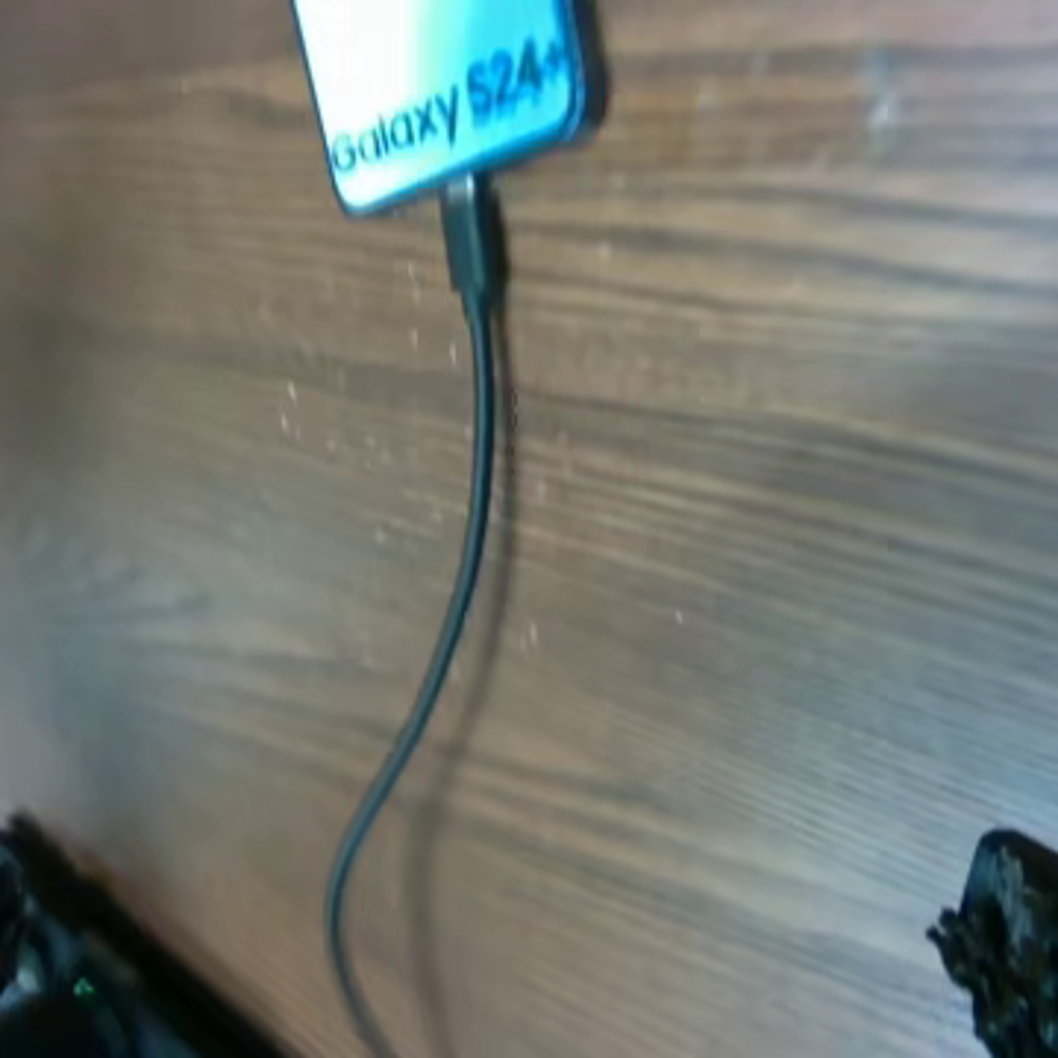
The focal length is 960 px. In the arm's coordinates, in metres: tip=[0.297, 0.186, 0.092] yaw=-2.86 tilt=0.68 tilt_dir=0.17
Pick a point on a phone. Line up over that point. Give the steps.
Phone: at (456, 86)
Where the gripper would land: (875, 560)
Gap right in the picture ≈ -0.092 m
Gap up in the picture ≈ 0.081 m
Picture right, in the arm's axes = (cos(yaw), sin(yaw)) = (cos(-2.86), sin(-2.86)) = (-0.961, -0.278)
Picture up, in the arm's axes = (-sin(yaw), cos(yaw)) = (0.278, -0.961)
Move = gap right · picture right + gap up · picture up = -0.092 · (-0.961, -0.278) + 0.081 · (0.278, -0.961) = (0.111, -0.052) m
Target = tip + move = (0.297, 0.186) + (0.111, -0.052) = (0.408, 0.134) m
Length of the move = √(0.111² + (-0.052)²) = 0.123 m
Lined up before moving (within 0.02 m)? 0.123 ≥ 0.02, so no
